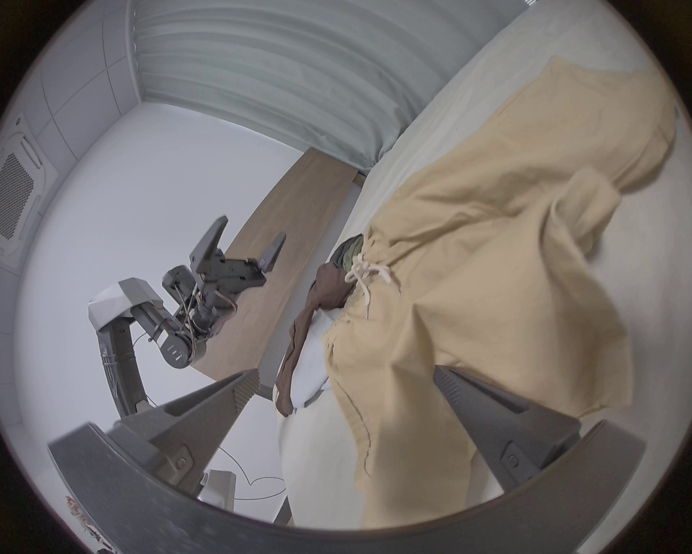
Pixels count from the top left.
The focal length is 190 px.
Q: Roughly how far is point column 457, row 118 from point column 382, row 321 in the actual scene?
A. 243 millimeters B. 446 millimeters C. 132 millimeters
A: B
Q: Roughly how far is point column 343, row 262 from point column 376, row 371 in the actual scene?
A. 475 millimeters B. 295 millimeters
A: B
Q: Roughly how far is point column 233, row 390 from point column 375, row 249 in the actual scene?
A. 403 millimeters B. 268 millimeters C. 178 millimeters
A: B
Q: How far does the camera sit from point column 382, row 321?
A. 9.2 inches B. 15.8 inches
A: A
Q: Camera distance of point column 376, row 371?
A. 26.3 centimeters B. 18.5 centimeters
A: B
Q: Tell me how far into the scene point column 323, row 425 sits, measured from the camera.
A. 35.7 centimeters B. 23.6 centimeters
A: B
